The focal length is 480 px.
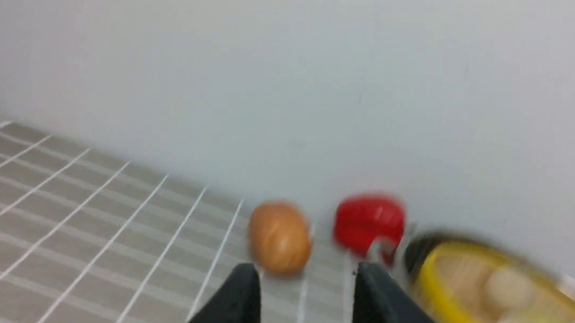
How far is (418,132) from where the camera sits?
48.9cm

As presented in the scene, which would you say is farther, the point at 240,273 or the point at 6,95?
the point at 6,95

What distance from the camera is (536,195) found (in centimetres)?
49.6

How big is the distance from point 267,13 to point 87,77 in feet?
0.699

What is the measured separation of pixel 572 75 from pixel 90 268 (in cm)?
45.7

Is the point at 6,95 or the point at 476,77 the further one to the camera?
the point at 6,95

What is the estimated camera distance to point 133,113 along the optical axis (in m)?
0.538

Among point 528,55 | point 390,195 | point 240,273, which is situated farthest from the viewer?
point 390,195

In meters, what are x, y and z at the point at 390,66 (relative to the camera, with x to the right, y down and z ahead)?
(0.099, -0.092, 0.466)

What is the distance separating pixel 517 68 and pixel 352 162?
0.182 m

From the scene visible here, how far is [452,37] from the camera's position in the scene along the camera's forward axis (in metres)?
0.447

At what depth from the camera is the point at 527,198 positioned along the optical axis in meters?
0.498

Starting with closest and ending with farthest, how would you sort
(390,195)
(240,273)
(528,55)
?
(240,273)
(528,55)
(390,195)

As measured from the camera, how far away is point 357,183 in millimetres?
524

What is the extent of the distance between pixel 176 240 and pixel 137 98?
6.62 inches

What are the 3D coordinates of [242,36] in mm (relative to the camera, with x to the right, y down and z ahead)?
(-44, -124, 482)

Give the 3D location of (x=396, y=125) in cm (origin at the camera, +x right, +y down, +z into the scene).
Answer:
(11.0, -3.7, 48.9)

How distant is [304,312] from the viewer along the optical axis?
429 mm

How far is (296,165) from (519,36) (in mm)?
250

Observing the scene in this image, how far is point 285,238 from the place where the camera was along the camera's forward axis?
0.444 m

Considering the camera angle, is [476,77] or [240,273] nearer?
[240,273]

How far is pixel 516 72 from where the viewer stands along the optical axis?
450 millimetres

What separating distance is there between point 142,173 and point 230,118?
0.125 m
